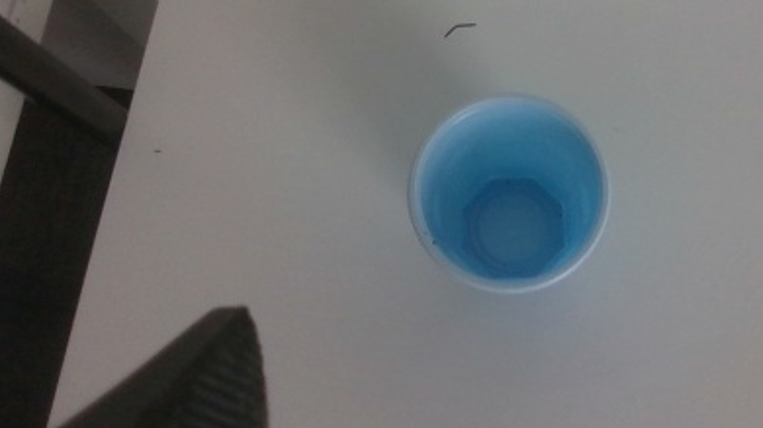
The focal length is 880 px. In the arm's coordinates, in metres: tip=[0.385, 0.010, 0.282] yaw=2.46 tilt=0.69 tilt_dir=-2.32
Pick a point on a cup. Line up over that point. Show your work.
Cup: pixel (509, 184)
Spot straight below the gripper: (500, 412)
Error right in the image ≈ 0.006 m
Error up in the image ≈ 0.096 m
Image right, in the arm's axes = (cos(yaw), sin(yaw)) = (cos(2.46), sin(2.46)) = (-0.777, 0.630)
Image up, in the arm's axes = (-sin(yaw), cos(yaw)) = (-0.630, -0.777)
Move = error right · image right + error up · image up = 0.006 · (-0.777, 0.630) + 0.096 · (-0.630, -0.777) = (-0.065, -0.071) m
Goal = tip + move = (0.385, 0.010) + (-0.065, -0.071) = (0.320, -0.061) m
Length of the move = √((-0.065)² + (-0.071)²) = 0.096 m
Lined up already (within 0.02 m)? 0.096 ≥ 0.02, so no
